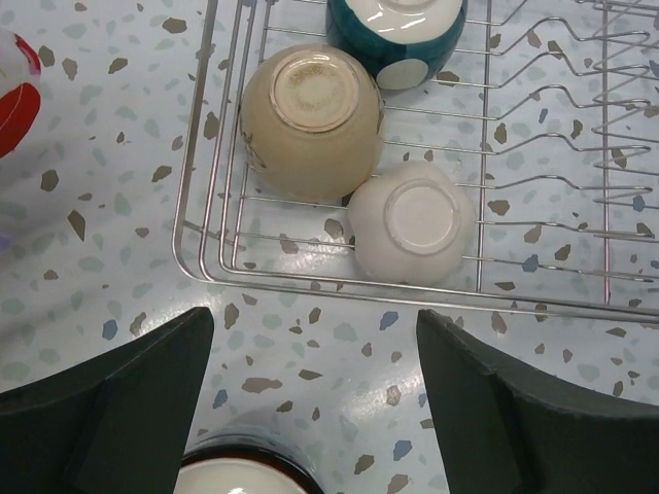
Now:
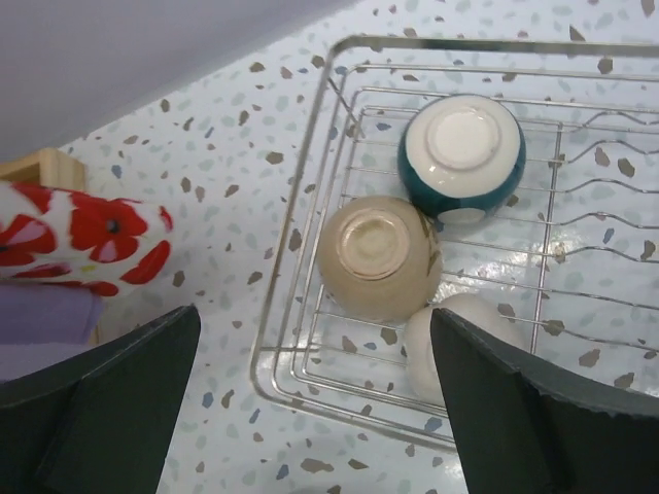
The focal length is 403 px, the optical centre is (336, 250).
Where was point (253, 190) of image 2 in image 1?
[149, 66]
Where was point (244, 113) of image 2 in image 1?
out of view
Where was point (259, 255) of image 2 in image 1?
[165, 146]
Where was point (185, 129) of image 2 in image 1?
out of view
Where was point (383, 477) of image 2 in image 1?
[340, 382]
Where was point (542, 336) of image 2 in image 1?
[489, 214]
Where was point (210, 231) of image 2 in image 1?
[91, 117]
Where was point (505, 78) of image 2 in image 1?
out of view
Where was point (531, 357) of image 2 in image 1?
on the gripper
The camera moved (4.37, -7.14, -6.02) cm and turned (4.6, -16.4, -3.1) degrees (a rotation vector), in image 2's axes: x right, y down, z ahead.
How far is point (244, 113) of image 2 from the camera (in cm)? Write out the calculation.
Same point in image 1: out of view, so can't triangulate
Depth ≈ 48.1 cm
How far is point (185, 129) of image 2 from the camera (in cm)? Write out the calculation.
Same point in image 1: out of view, so can't triangulate
Depth ≈ 49.4 cm
